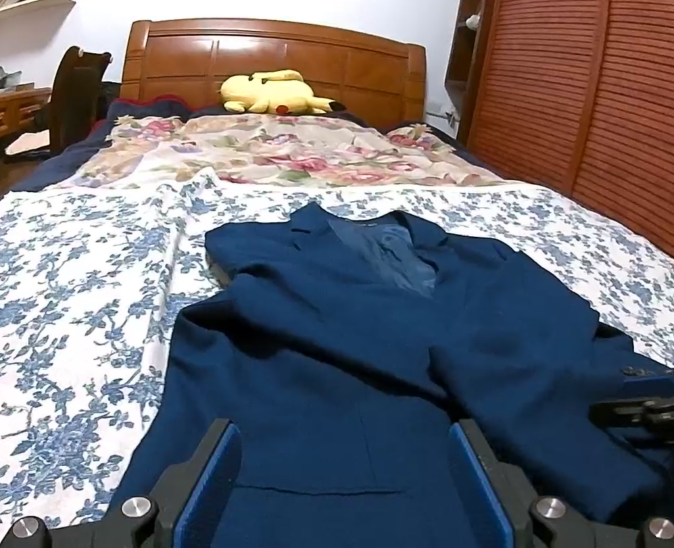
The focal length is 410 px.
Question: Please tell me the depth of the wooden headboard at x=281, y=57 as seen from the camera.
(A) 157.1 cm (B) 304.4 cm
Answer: (A)

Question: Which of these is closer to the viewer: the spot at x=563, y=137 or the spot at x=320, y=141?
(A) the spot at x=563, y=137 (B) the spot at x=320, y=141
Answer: (A)

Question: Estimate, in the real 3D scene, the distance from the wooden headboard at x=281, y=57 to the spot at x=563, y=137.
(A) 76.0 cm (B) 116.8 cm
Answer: (B)

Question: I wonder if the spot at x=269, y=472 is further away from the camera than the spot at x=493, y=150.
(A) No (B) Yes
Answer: (A)

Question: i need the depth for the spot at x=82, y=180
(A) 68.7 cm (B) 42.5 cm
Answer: (A)

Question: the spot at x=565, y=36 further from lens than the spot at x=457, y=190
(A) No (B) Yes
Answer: (B)

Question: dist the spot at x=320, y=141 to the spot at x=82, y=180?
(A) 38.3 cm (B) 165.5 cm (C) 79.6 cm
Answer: (C)

